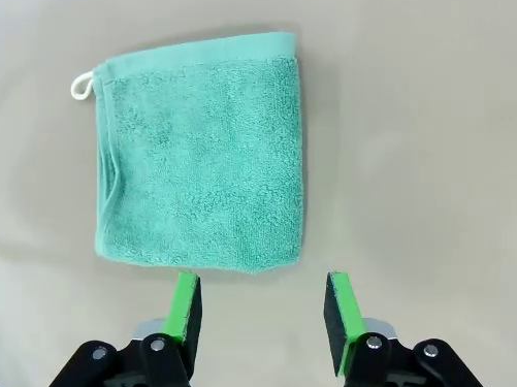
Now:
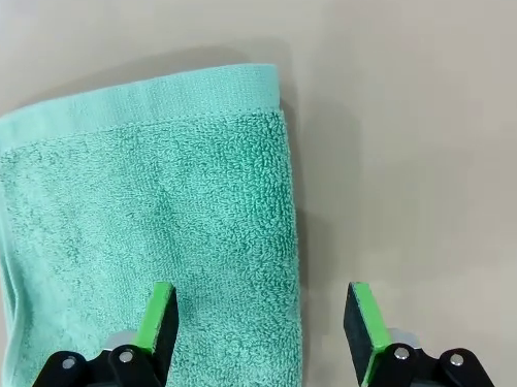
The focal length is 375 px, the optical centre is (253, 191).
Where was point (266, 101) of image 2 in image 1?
[288, 52]
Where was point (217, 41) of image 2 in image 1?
[262, 20]
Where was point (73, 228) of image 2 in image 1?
[167, 124]
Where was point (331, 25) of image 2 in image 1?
[328, 14]
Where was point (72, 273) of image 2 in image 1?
[161, 154]
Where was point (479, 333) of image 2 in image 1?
[422, 206]
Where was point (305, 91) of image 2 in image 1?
[312, 50]
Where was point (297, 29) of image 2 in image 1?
[308, 16]
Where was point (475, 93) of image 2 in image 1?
[410, 54]
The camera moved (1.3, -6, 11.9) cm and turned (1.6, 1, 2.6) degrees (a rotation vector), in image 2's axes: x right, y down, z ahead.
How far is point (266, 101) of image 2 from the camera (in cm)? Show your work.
Match in image 1: (288, 52)
Lens distortion: too large to triangulate
Estimated depth ~ 13.8 cm
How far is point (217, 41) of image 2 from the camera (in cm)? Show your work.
Match in image 1: (262, 20)
Lens distortion: too large to triangulate
Estimated depth ~ 15.9 cm
